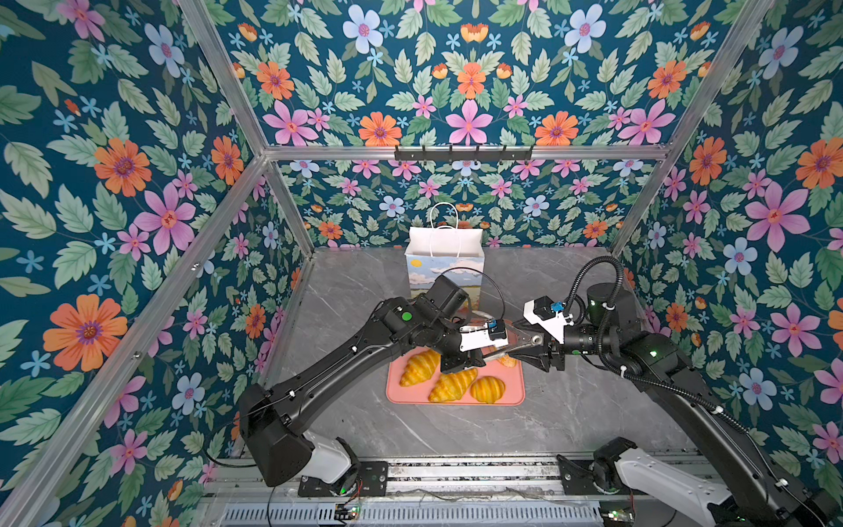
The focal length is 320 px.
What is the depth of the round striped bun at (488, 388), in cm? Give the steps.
Opposite edges: (473, 381), (503, 396)
Real span ≈ 8.9 cm
Span in pixels = √((503 − 473)² + (396 − 381)²) = 34 px
Depth = focal length × real span / span in pixels = 320 × 8.9 / 34 = 83.8 cm
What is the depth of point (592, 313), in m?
0.546
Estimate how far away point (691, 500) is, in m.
0.494
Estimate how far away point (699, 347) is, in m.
0.880
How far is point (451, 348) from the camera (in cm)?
60.7
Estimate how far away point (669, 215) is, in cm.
98.0
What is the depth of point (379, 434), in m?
0.832
